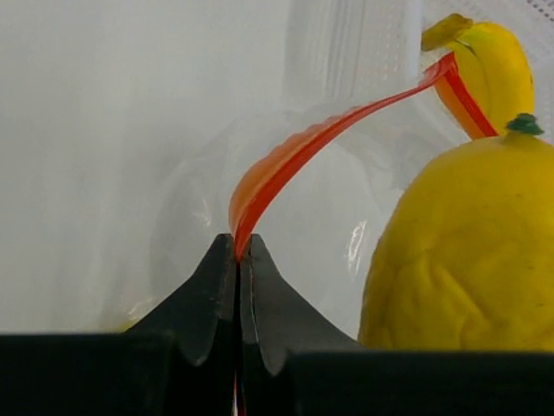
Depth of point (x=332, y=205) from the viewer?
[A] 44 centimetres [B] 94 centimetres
A
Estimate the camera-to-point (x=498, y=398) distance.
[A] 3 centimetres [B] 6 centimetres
A
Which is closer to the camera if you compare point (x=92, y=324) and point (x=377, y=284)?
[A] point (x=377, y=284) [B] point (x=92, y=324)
A
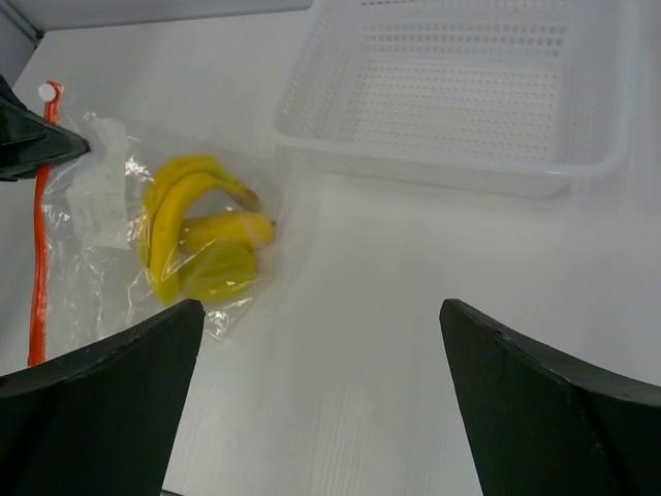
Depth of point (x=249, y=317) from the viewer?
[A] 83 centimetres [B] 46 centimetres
B
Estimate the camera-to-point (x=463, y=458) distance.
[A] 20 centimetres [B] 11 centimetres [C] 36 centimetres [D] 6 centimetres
C
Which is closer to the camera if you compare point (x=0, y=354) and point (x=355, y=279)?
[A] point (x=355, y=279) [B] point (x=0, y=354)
A
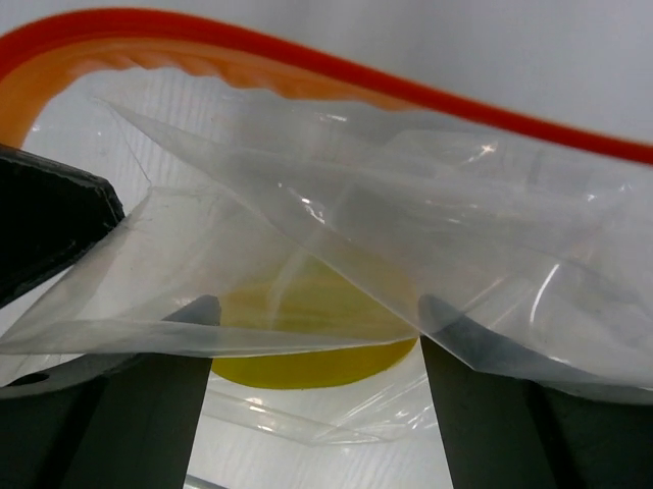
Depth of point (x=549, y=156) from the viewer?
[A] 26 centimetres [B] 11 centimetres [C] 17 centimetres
C
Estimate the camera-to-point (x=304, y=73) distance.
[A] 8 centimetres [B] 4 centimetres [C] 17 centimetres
C
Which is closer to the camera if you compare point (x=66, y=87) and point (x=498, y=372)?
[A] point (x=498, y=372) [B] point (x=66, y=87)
A
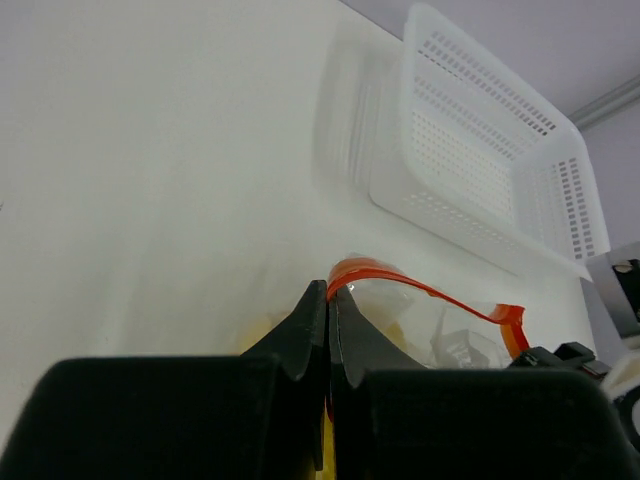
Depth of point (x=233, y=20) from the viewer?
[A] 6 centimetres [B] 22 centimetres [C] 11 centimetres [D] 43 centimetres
D
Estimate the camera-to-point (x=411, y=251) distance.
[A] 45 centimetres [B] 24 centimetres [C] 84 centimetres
A
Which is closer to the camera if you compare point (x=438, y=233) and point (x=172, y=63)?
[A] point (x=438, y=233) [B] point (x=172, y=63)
B
